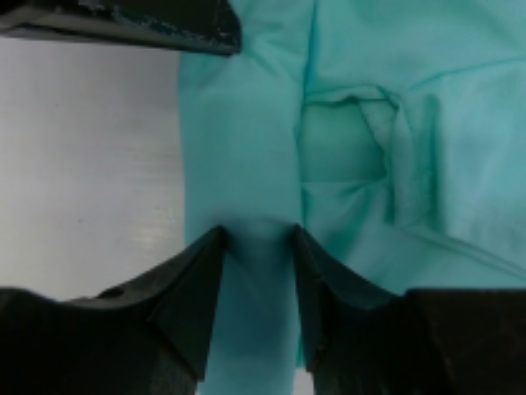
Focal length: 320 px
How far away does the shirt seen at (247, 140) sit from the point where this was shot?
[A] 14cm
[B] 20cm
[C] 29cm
A
